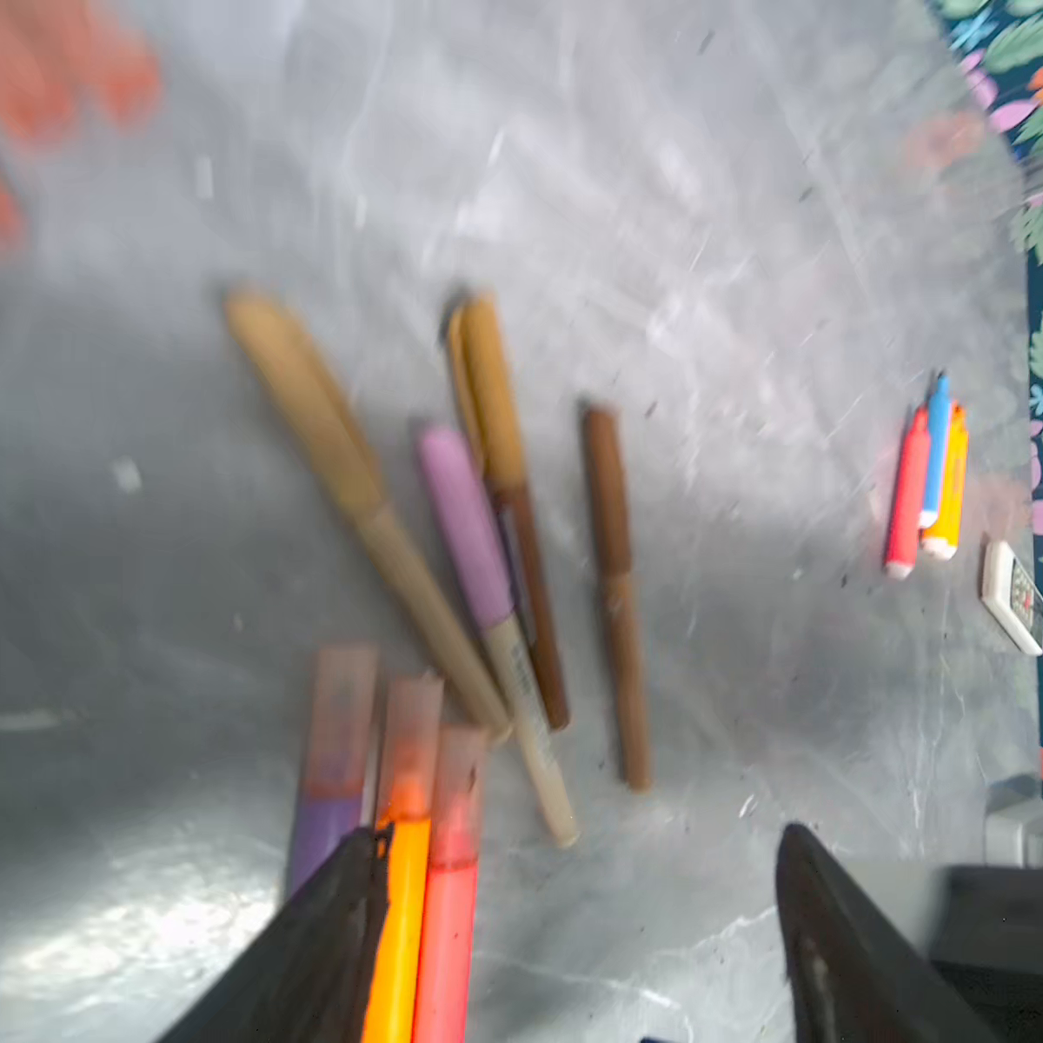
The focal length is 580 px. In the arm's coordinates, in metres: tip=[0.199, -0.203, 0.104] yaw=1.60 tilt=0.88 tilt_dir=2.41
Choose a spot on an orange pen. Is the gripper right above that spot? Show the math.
Orange pen: pixel (418, 693)
Spot straight below the gripper: (375, 763)
Offset right in the picture ≈ 0.013 m
Offset up in the picture ≈ 0.016 m
Picture right, in the arm's axes = (cos(yaw), sin(yaw)) = (cos(1.60), sin(1.60)) = (-0.029, 1.000)
Picture up, in the arm's axes = (-sin(yaw), cos(yaw)) = (-1.000, -0.029)
Move = offset right × picture right + offset up × picture up = 0.013 × (-0.029, 1.000) + 0.016 × (-1.000, -0.029) = (-0.016, 0.013) m
Target = tip + move = (0.199, -0.203) + (-0.016, 0.013) = (0.183, -0.190) m
Distance to move = √((-0.016)² + 0.013²) = 0.021 m
Lined up (within 0.02 m)? 0.021 ≥ 0.02, so no
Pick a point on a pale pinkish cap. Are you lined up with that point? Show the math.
Pale pinkish cap: pixel (447, 465)
Spot straight below the gripper: (375, 763)
Offset right in the picture ≈ 0.017 m
Offset up in the picture ≈ 0.079 m
Picture right, in the arm's axes = (cos(yaw), sin(yaw)) = (cos(1.60), sin(1.60)) = (-0.029, 1.000)
Picture up, in the arm's axes = (-sin(yaw), cos(yaw)) = (-1.000, -0.029)
Move = offset right × picture right + offset up × picture up = 0.017 × (-0.029, 1.000) + 0.079 × (-1.000, -0.029) = (-0.079, 0.015) m
Target = tip + move = (0.199, -0.203) + (-0.079, 0.015) = (0.120, -0.188) m
Distance to move = √((-0.079)² + 0.015²) = 0.080 m
Lined up (within 0.02 m)? 0.080 ≥ 0.02, so no
